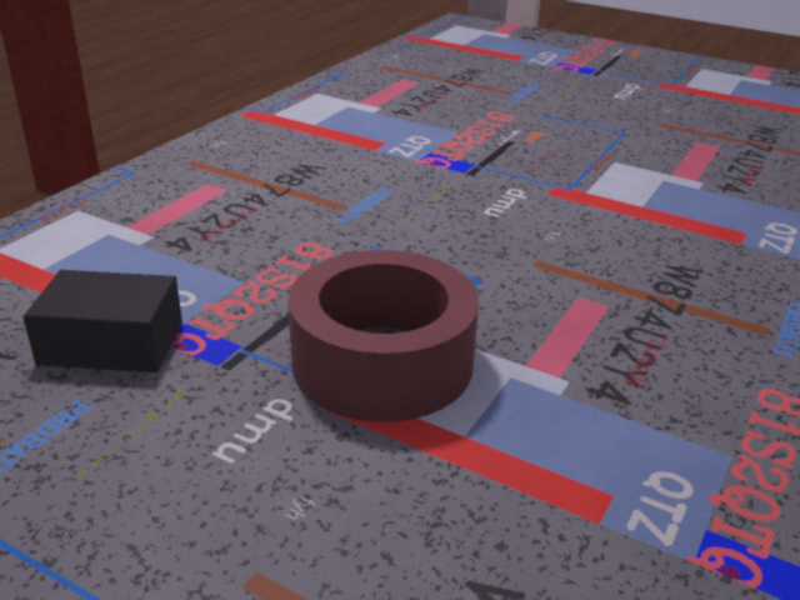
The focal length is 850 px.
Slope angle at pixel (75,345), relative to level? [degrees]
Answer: About 90°
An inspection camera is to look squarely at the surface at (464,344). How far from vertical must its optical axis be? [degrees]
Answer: About 90°
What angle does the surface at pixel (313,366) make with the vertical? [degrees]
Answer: About 0°
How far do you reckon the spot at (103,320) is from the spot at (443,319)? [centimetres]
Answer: About 19.6 centimetres
